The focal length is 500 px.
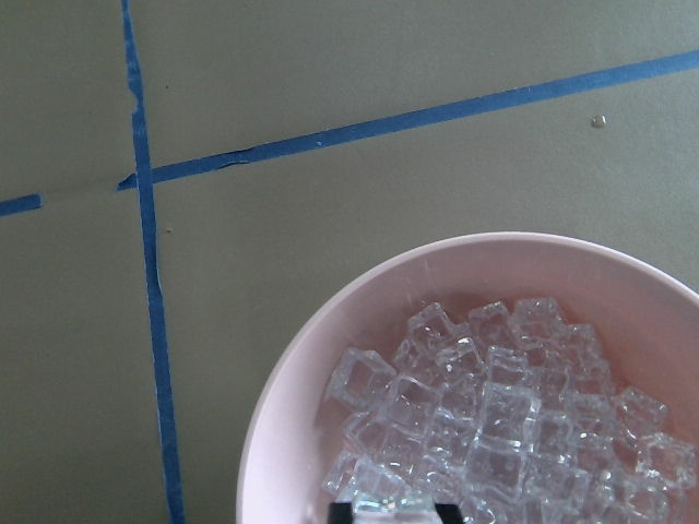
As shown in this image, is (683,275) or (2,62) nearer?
(683,275)

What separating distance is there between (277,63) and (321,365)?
20.1 centimetres

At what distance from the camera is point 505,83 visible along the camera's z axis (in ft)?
0.995

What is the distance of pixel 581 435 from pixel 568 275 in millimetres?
75

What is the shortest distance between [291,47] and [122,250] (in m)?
0.168

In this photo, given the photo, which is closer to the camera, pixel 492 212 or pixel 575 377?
pixel 575 377

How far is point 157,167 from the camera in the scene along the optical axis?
1.062 ft

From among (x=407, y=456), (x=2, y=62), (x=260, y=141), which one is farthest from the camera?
(x=2, y=62)

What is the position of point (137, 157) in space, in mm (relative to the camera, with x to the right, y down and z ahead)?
(-138, -66, 327)

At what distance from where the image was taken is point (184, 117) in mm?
327

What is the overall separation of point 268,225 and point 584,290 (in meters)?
0.180

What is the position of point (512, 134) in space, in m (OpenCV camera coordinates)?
(0.096, -0.074, 0.298)

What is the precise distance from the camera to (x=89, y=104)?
13.27 inches

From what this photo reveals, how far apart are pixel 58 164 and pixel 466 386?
293 millimetres

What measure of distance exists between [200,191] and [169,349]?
0.326 ft

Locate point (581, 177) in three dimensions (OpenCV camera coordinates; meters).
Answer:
(0.132, -0.048, 0.290)

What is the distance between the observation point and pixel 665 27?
296mm

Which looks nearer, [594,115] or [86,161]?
[594,115]

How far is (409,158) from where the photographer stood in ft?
0.997

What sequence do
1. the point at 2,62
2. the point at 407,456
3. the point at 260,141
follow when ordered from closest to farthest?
the point at 407,456, the point at 260,141, the point at 2,62

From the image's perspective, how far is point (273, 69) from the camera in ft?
1.062

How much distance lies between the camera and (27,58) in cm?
34.9

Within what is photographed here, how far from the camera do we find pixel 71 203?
32.8 centimetres
